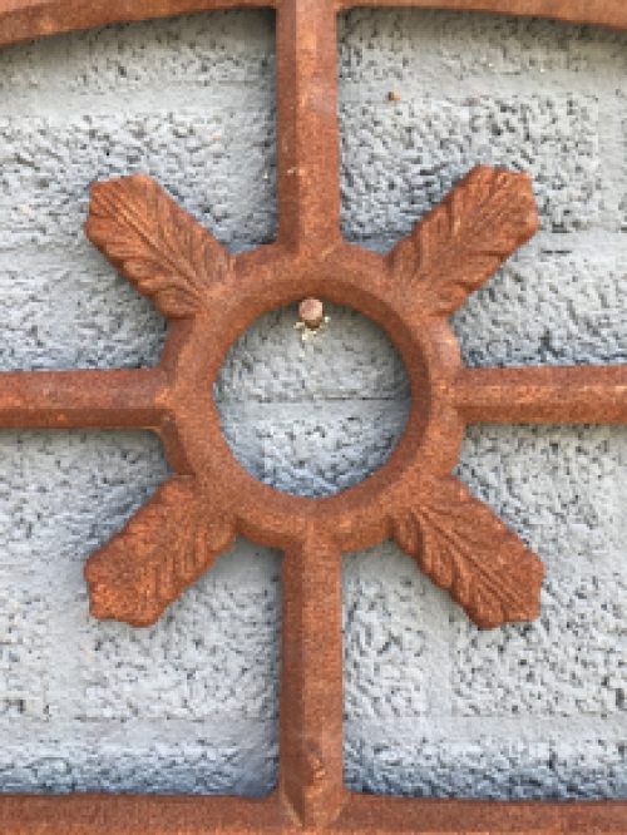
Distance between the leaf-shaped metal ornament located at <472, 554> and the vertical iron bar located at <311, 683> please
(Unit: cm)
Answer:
7.8 centimetres
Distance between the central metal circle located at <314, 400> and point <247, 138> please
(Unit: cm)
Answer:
11.0 centimetres
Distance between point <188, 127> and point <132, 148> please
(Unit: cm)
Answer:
2.5 centimetres
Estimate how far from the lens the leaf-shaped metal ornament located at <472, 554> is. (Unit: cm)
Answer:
50.6 centimetres
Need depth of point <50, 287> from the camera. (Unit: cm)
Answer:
54.3 centimetres
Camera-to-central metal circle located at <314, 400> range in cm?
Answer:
53.4 centimetres
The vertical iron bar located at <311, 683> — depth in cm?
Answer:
50.1 centimetres
